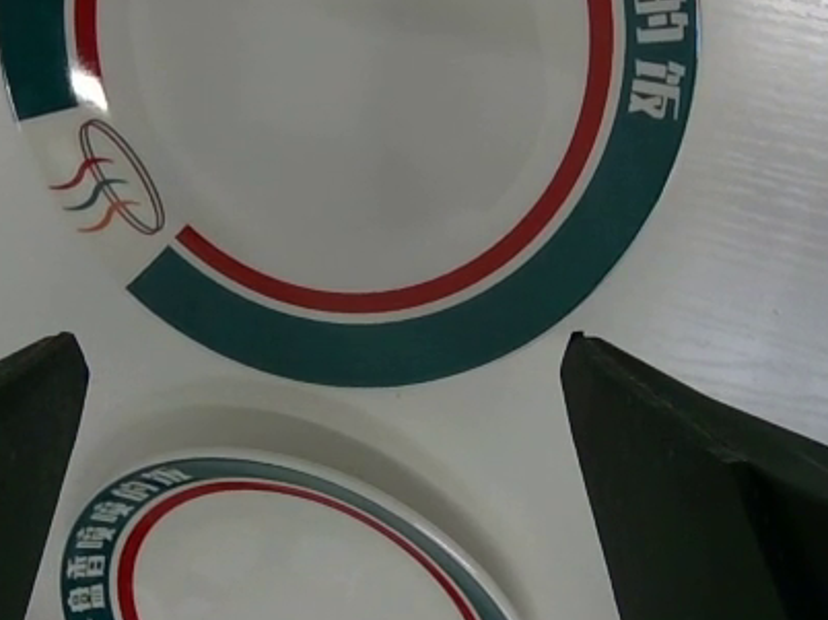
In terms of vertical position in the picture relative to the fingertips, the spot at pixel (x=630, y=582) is further down.
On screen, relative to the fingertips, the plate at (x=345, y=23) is higher.
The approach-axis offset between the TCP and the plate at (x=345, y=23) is 114 mm.
